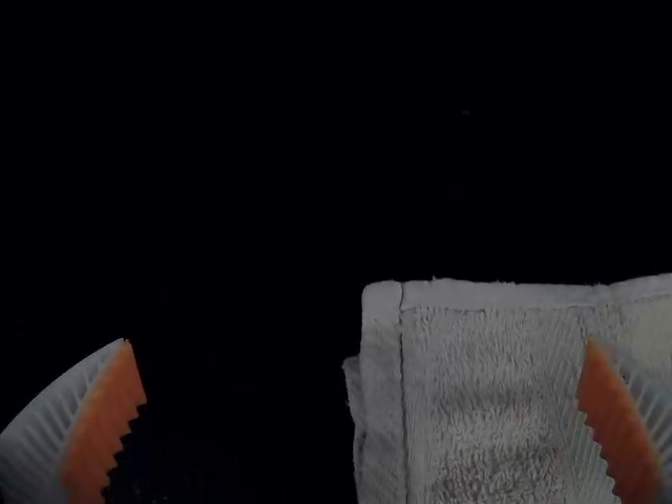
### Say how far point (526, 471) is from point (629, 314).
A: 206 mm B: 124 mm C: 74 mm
C

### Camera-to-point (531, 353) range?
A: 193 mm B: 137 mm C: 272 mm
A

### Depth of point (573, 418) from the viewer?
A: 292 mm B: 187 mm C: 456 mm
B

